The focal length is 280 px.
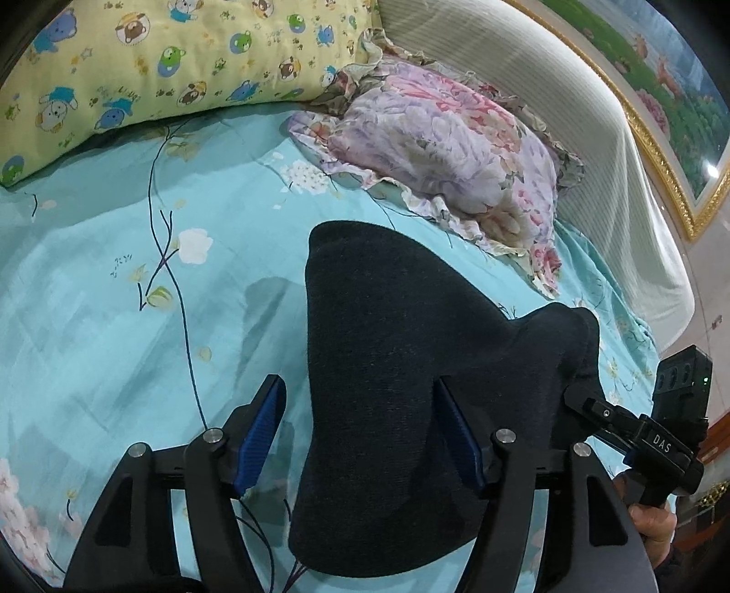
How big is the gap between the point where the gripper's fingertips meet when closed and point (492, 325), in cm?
7.8

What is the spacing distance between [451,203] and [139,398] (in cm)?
36.9

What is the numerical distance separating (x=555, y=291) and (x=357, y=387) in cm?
43.8

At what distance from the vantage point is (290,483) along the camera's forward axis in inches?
4.59

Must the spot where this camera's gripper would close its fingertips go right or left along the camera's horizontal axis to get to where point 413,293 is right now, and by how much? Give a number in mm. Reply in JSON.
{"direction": "right", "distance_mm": 24}

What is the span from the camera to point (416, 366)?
10.4cm

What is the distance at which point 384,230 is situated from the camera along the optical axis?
13.1cm

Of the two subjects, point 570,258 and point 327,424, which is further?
point 570,258

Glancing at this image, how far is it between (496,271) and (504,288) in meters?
0.025

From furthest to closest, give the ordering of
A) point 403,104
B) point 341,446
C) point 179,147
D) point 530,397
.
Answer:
point 403,104
point 179,147
point 530,397
point 341,446

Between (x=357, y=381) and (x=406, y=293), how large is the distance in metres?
0.044

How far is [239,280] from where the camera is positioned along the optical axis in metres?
0.164

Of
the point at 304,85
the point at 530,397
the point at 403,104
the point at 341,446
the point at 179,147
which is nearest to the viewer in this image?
the point at 341,446

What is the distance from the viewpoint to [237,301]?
0.516 ft

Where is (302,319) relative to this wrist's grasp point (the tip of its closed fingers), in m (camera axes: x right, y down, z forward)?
(-0.035, -0.028, 0.044)

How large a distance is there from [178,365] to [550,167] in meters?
0.530

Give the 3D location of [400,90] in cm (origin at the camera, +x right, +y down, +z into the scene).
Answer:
(5.6, -28.9, 29.0)

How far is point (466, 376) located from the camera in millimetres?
122

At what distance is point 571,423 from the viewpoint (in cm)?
14.3

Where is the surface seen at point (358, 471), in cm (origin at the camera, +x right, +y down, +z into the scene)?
(0.0, 5.2, 7.9)

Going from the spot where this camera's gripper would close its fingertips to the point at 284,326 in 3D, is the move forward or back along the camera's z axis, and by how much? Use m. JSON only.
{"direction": "forward", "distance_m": 0.035}

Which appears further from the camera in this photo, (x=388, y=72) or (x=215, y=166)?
(x=388, y=72)

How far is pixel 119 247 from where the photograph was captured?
0.124 meters

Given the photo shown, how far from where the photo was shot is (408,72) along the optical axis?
0.298 metres

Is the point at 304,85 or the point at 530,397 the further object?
the point at 304,85

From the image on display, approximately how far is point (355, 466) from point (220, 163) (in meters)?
0.251

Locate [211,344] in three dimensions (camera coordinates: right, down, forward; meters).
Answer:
(-0.079, 0.020, 0.136)
